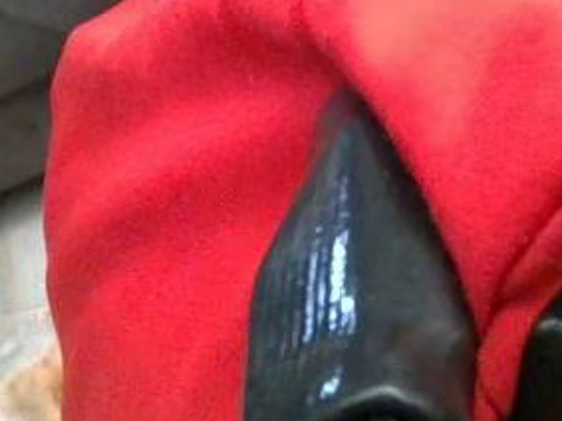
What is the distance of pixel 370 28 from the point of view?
72mm

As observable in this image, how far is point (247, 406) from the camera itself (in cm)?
5.9

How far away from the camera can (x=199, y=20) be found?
0.390ft

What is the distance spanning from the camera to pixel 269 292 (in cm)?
6.1

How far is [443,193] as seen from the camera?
60mm

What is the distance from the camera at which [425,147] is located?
6.2cm

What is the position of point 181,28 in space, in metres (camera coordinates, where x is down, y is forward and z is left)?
(-0.028, 0.123, 0.015)

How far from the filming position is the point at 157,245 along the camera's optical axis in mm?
135

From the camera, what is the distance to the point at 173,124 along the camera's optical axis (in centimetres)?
13.1

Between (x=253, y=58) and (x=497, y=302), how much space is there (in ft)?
0.20

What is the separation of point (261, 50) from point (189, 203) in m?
0.03

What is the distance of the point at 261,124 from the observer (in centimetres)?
11.2

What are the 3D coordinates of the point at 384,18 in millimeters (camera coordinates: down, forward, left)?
(-18, 72, -9)

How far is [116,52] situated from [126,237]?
0.03m

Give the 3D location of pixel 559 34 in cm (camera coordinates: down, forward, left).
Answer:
(-1.4, 6.1, -2.2)
